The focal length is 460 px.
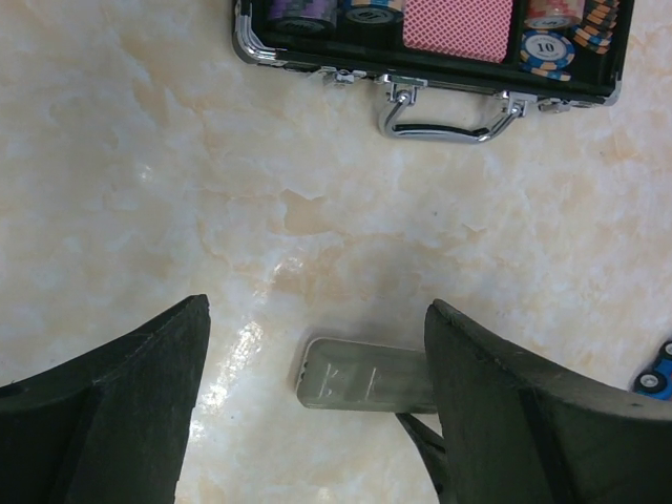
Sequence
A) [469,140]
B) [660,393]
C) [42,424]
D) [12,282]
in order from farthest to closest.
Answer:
[660,393]
[469,140]
[12,282]
[42,424]

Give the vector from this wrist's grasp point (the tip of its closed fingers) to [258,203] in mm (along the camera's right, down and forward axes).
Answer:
(-41, -50, 134)

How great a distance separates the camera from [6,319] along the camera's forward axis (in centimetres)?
23.2

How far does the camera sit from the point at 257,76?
0.876 ft

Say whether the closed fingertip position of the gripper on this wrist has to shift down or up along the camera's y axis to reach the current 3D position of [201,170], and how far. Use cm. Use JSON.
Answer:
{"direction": "up", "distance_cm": 6.7}

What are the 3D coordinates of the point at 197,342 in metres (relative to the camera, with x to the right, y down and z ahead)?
(-0.042, 0.028, 0.137)

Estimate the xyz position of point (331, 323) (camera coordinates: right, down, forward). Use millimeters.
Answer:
(-4, 51, 325)

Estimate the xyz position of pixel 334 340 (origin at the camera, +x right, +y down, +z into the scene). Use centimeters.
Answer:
(-0.2, 6.2, 31.8)

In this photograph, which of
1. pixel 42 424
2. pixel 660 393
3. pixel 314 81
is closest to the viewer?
pixel 42 424

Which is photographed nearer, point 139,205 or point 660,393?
point 139,205

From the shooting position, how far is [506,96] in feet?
1.024

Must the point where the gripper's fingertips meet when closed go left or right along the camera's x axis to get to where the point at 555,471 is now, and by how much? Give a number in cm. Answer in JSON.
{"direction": "right", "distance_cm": 4.0}

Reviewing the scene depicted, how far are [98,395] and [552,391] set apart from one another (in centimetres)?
7.7

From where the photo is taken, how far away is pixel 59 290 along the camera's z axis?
0.241 meters

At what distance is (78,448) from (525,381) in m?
0.076

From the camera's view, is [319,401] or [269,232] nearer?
[269,232]

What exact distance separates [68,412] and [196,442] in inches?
10.14

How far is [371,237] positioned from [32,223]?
20.8 cm

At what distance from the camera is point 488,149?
1.175 ft

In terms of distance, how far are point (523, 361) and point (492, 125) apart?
0.911 feet

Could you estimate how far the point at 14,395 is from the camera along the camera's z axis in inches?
2.77

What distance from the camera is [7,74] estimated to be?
212 millimetres

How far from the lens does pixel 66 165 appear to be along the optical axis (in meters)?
0.231

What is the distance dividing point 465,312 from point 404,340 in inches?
2.40

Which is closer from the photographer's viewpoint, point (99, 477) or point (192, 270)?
point (99, 477)

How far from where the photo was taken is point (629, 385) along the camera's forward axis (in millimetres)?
515

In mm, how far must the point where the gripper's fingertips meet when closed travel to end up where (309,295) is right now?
164
